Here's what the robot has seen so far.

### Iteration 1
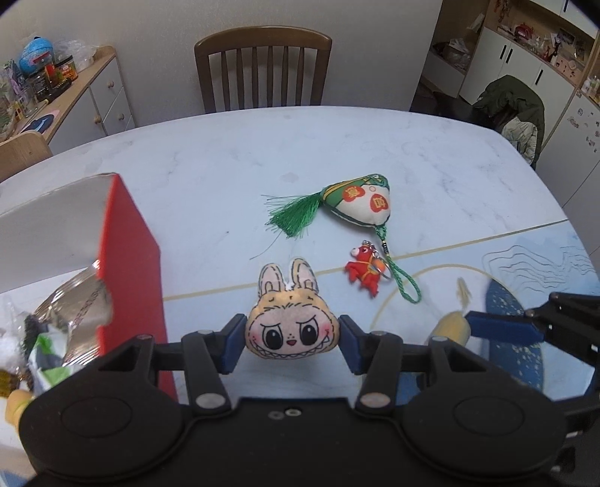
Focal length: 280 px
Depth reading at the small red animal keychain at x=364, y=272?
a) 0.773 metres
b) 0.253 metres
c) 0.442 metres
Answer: b

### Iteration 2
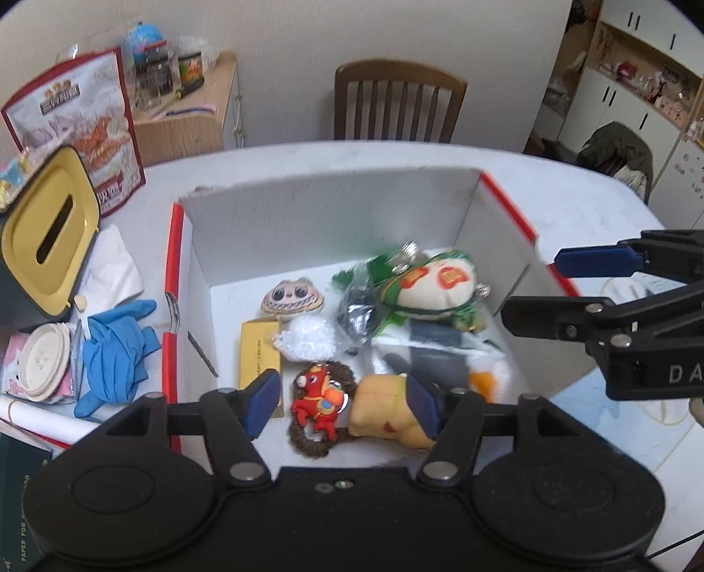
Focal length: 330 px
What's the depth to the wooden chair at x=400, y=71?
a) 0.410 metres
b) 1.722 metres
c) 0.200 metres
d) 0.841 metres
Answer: d
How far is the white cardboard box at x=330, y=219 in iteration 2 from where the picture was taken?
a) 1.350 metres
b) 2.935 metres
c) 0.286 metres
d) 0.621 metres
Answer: c
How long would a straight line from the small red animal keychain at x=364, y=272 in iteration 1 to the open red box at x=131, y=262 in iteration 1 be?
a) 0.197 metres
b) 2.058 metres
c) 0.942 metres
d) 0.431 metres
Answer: a
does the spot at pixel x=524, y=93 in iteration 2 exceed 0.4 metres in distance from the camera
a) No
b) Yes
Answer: b
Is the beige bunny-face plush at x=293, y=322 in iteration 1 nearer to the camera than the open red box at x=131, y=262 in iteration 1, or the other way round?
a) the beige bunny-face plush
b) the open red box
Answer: a
